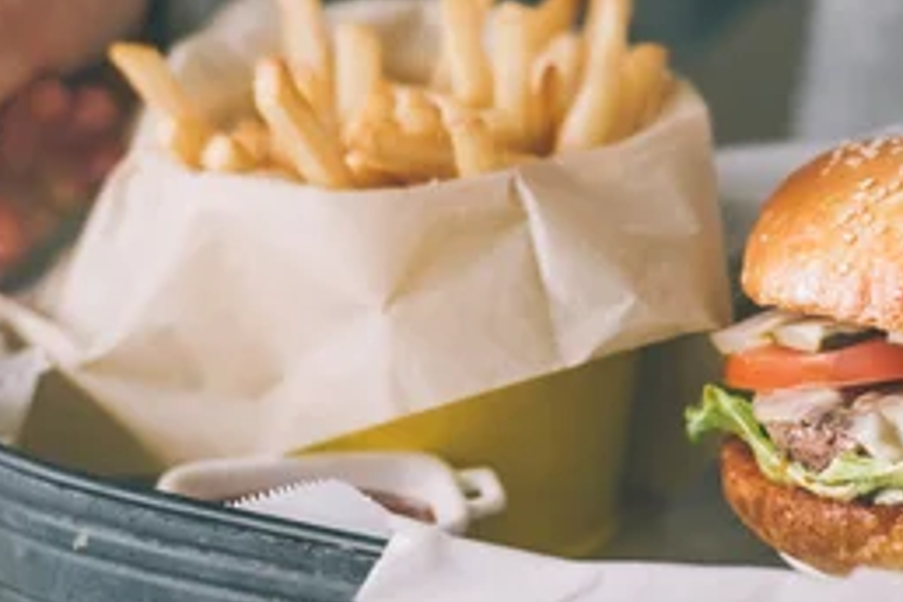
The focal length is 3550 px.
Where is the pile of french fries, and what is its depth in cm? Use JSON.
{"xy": [439, 103], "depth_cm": 73.5}
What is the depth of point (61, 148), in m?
0.791
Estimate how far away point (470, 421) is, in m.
0.715
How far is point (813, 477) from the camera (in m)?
0.690
